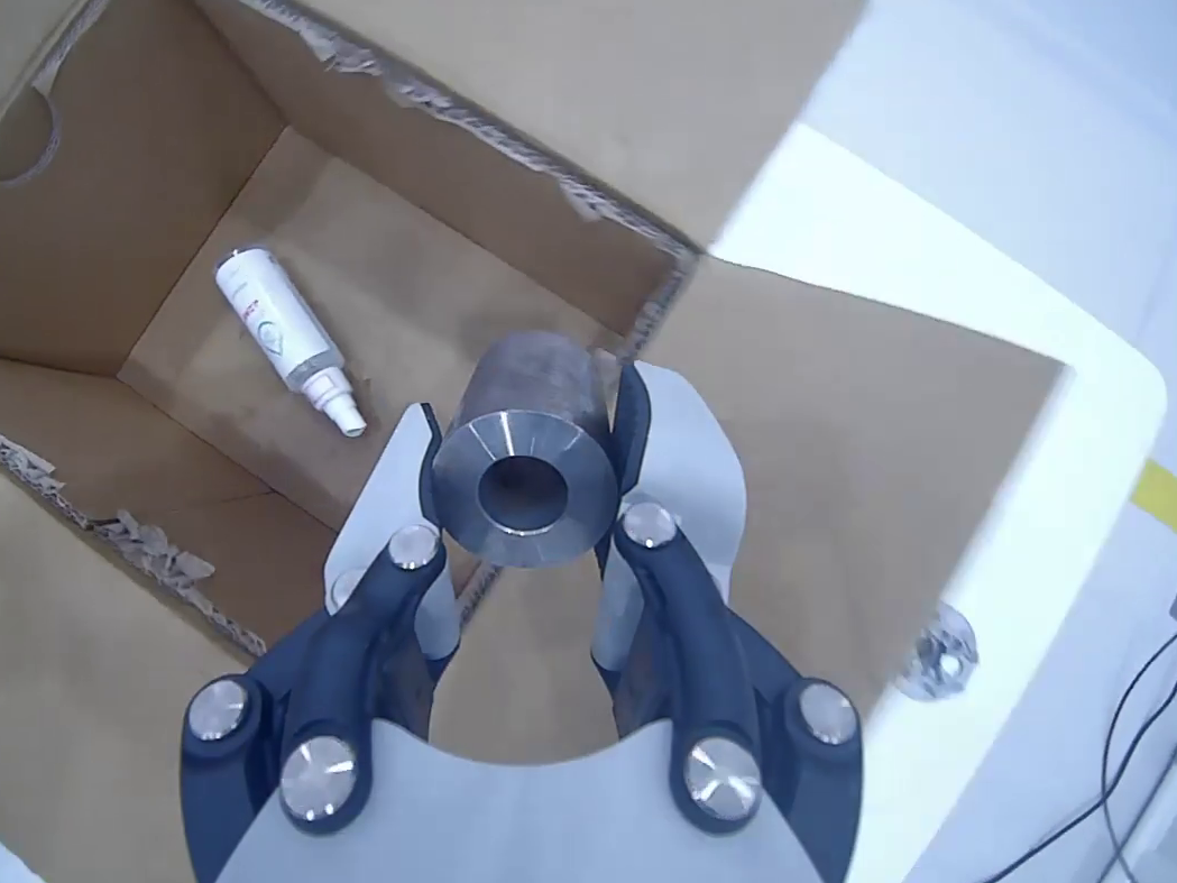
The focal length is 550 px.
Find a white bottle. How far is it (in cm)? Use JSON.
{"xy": [250, 278], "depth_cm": 32.9}
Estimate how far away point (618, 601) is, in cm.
8.6
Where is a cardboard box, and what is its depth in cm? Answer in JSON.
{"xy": [450, 52], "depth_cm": 22.0}
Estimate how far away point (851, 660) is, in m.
0.139
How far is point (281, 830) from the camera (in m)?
0.052
